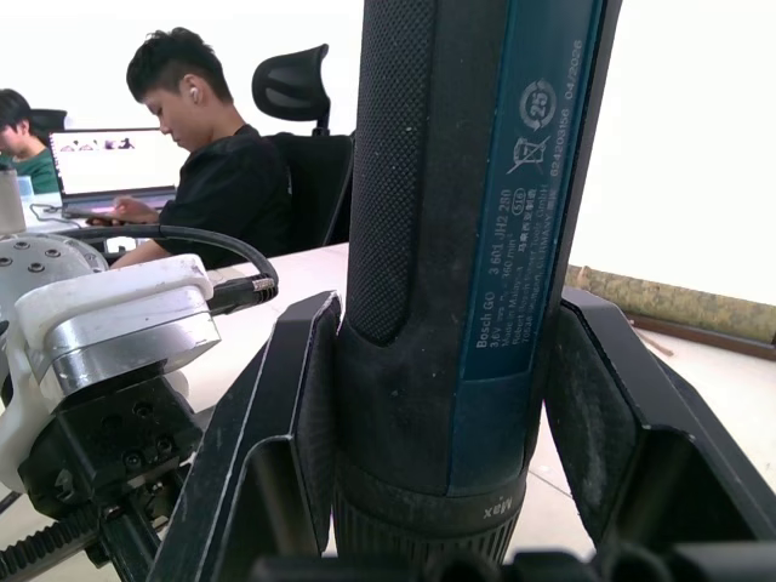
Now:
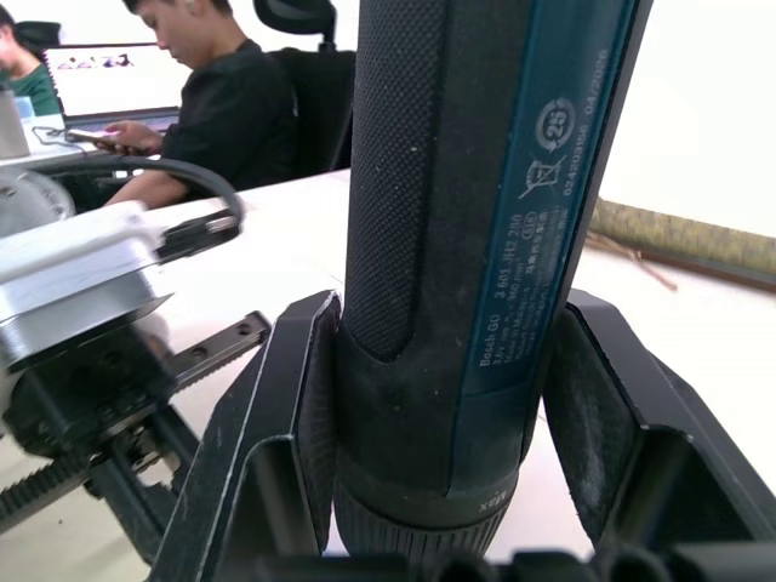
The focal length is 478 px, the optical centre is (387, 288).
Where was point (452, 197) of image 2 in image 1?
moved
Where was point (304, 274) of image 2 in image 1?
hidden
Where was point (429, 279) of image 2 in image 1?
moved
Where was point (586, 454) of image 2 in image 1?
on the gripper
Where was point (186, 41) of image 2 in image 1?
[187, 126]
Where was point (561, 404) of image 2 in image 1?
on the gripper
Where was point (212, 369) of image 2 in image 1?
hidden
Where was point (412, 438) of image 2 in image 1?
moved
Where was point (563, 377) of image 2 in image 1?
on the gripper
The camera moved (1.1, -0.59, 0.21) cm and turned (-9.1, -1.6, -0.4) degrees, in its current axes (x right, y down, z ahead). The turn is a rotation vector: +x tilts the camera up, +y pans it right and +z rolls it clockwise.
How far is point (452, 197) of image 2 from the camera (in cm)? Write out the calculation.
Match in image 1: it moved, so can't triangulate
Depth by eye ≈ 5.8 cm
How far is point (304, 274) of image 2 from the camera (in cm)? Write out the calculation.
Match in image 1: hidden, so can't triangulate
Depth by eye ≈ 44.5 cm
